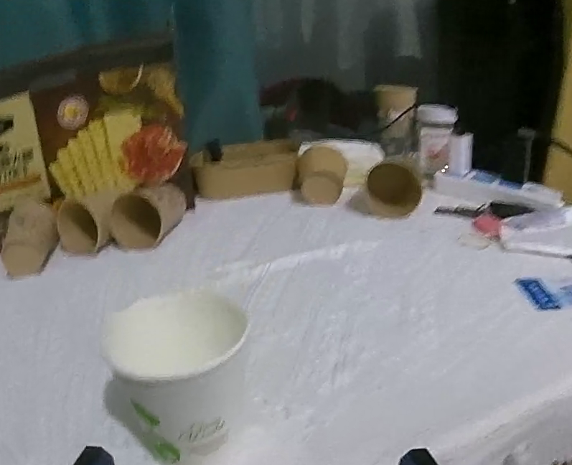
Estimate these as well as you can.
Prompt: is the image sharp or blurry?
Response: It's fairly blurry and grainy, so fine details and small text are hard to make out.

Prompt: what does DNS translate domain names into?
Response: IP addresses

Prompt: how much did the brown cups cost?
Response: I can't tell what they cost from a photo.

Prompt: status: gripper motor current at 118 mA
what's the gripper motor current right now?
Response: The gripper motor current is 118 mA.

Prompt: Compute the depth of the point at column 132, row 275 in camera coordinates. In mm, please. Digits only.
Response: 472

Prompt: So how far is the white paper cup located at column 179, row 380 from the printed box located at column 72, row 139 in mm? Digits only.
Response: 506

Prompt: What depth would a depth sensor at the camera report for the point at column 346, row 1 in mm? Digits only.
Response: 972

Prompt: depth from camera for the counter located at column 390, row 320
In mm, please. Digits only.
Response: 363

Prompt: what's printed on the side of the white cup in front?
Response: It has a green leaf-like design with some faint lettering beside it.

